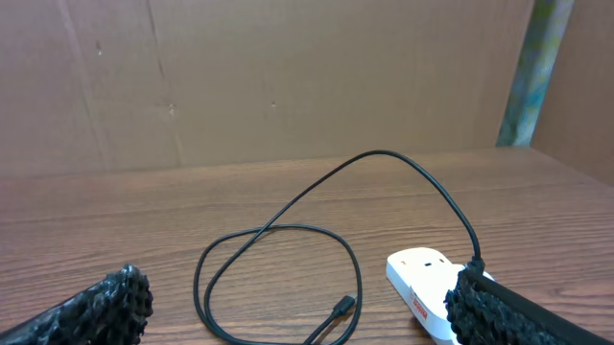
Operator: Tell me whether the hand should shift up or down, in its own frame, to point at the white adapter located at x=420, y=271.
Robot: Down
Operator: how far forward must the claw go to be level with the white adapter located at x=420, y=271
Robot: 174 mm
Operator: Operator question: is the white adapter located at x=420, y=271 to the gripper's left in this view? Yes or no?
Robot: No
